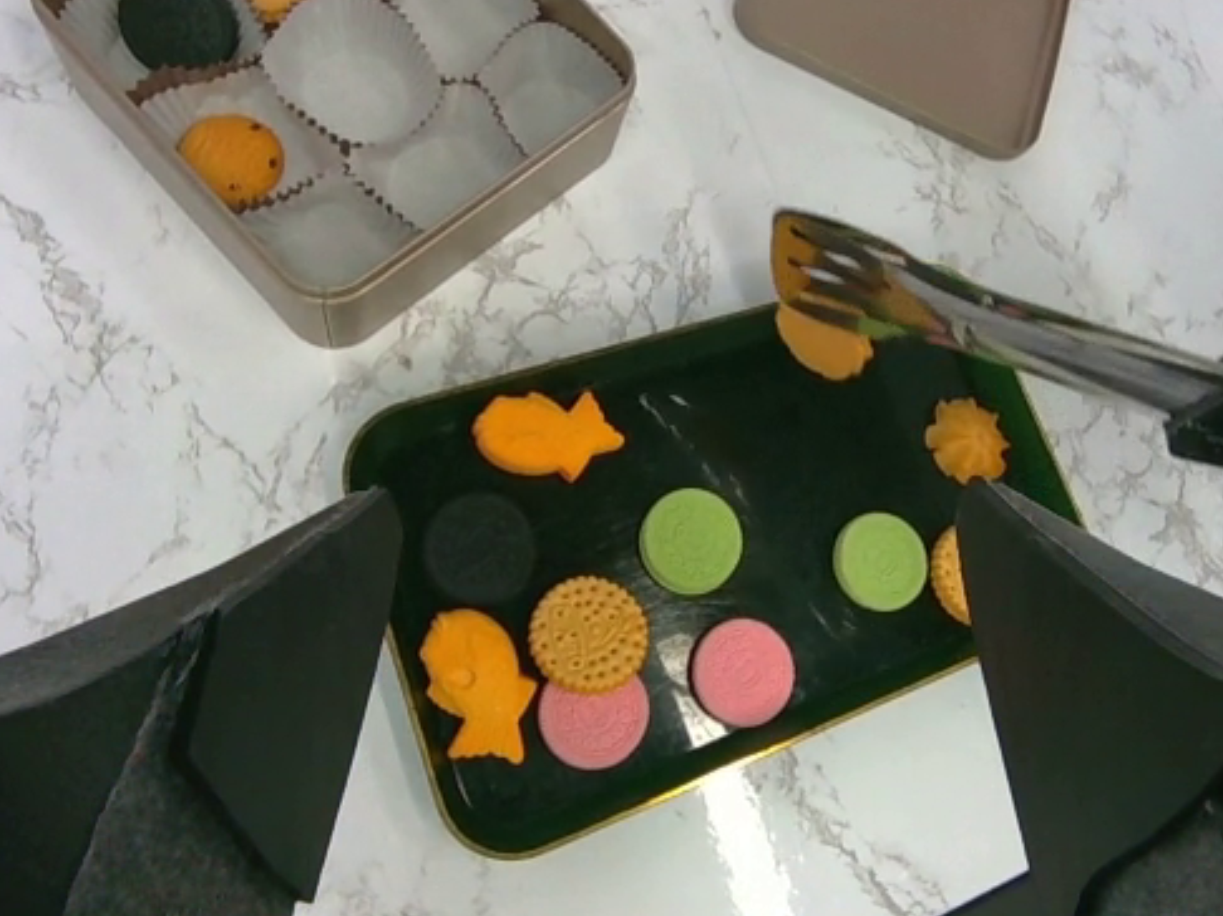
Using column numbers that increase to the right, is the column of the round orange cookie located at (587, 625) the bigger number compared with the black cookie located at (174, 13)?
yes
If a robot misplaced the round orange cookie located at (587, 625) onto the black cookie located at (174, 13)'s location, which direction in the image fixes it, left or right?
right
If you spun the picture half a turn, which of the black cookie located at (174, 13) or the round orange cookie located at (587, 625) would sit lower in the frame?
the black cookie
